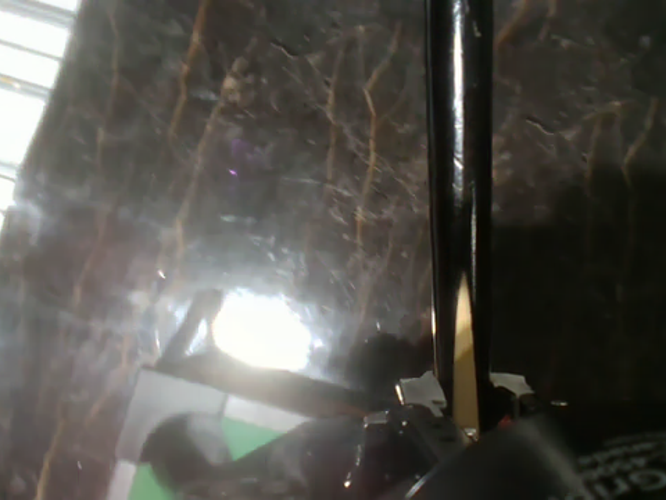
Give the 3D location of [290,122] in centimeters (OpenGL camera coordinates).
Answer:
(-2.3, 6.9, -34.4)

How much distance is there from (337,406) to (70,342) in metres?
0.145

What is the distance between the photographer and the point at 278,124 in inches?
13.55

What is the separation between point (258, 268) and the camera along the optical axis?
339 millimetres

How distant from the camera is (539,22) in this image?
347 millimetres

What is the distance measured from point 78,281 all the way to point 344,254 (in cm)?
14.2

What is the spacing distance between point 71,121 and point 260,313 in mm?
146

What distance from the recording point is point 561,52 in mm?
346

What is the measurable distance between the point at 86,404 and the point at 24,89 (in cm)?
17.3

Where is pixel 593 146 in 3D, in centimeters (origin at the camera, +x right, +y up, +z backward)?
(14.3, 5.7, -34.2)

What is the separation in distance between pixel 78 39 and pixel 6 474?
0.767 feet

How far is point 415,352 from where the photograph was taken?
0.335 m

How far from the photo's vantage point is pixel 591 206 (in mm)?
340

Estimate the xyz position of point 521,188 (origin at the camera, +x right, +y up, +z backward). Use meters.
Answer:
(0.103, 0.034, -0.341)

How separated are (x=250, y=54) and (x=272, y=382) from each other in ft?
0.584

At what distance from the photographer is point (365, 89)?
34.5 centimetres

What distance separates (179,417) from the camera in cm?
26.1

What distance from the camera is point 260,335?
336 mm
